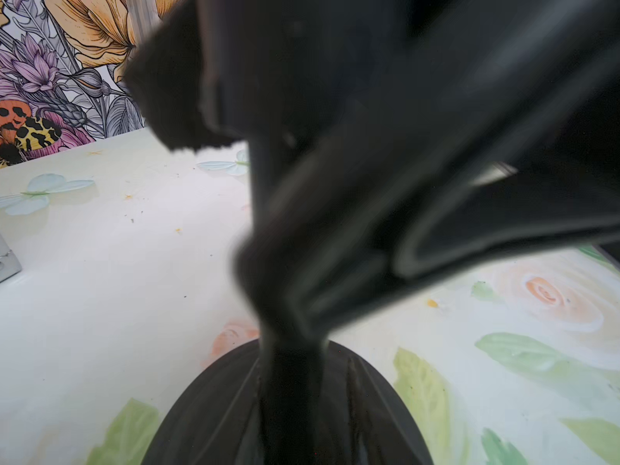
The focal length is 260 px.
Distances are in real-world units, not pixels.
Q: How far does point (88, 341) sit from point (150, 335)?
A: Looks like 0.034 metres.
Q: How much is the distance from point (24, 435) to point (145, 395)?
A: It comes to 0.046 metres.
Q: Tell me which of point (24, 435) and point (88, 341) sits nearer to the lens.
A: Point (24, 435) is in front.
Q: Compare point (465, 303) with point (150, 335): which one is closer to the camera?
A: Point (150, 335).
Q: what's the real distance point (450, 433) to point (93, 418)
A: It comes to 0.165 metres.
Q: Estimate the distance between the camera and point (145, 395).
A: Point (145, 395) sits about 0.131 metres away.
